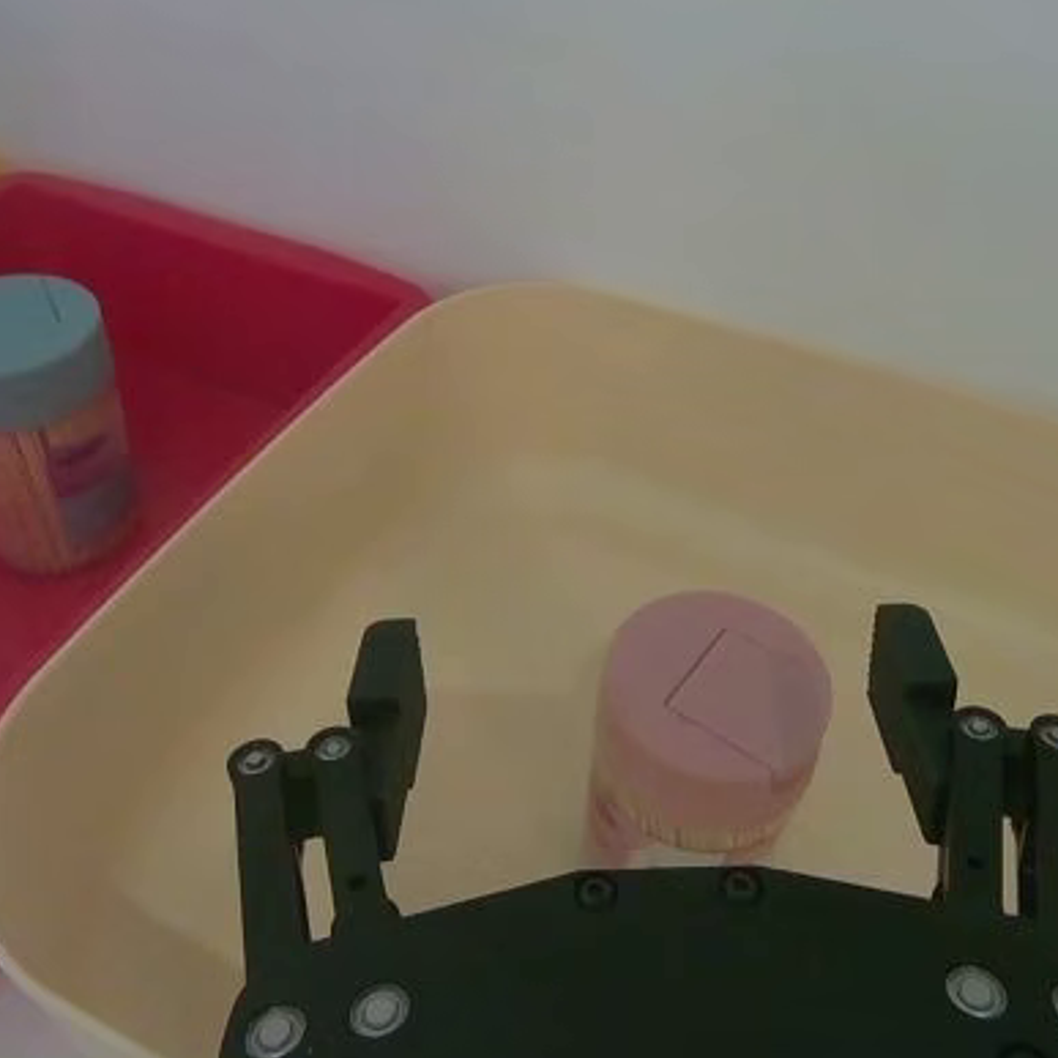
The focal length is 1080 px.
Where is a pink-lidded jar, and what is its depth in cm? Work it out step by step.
Pixel: (714, 712)
Edge pixels: (597, 722), (819, 746)
Apparent span = √((819 − 597)² + (746 − 722)²) = 223 px
Real span ≈ 4.5 cm
Depth = focal length × real span ÷ apparent span = 1080 × 4.5 ÷ 223 = 21.8 cm
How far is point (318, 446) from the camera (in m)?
0.29
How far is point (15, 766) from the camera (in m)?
0.20
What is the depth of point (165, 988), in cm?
24.0
